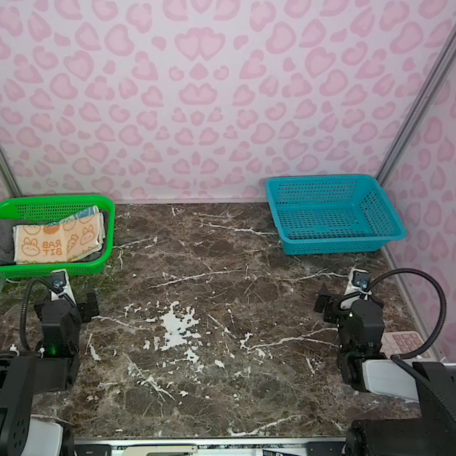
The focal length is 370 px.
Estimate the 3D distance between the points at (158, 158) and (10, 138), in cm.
43.8
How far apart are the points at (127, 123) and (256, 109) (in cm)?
36.6
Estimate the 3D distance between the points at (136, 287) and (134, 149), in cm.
41.6
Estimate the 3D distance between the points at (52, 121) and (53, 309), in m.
0.576
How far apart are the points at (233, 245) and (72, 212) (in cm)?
49.3
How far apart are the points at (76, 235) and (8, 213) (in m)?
0.233
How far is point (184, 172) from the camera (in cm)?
118.0
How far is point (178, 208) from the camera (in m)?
1.215
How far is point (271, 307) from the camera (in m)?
0.981
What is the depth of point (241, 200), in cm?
126.1
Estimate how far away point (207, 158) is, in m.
1.147
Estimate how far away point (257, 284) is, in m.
1.025
